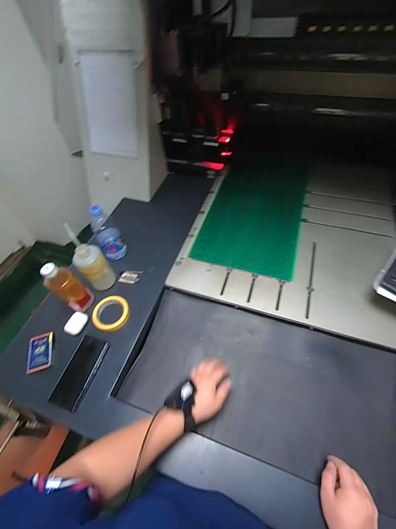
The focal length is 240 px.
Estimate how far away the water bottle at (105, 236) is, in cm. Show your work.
Edges: (91, 206), (121, 259)
Actual span across the view ≈ 18.9 cm
Span in the image = √((121 - 91)² + (259 - 206)²) = 61 px
Distance = focal length × actual span / span in the image = 240 × 18.9 / 61 = 74.4 cm
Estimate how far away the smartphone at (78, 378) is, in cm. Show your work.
Edges: (97, 338), (59, 408)
Actual span across the view ≈ 19.8 cm
Span in the image = √((97 - 59)² + (408 - 338)²) = 80 px
Distance = focal length × actual span / span in the image = 240 × 19.8 / 80 = 59.4 cm
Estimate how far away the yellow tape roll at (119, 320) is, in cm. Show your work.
Edges: (91, 313), (129, 313)
Actual span across the view ≈ 10.8 cm
Span in the image = 129 - 91 = 38 px
Distance = focal length × actual span / span in the image = 240 × 10.8 / 38 = 68.2 cm
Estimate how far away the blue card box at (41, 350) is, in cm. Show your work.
Edges: (52, 332), (26, 373)
Actual span across the view ≈ 12.6 cm
Span in the image = √((52 - 26)² + (373 - 332)²) = 49 px
Distance = focal length × actual span / span in the image = 240 × 12.6 / 49 = 61.7 cm
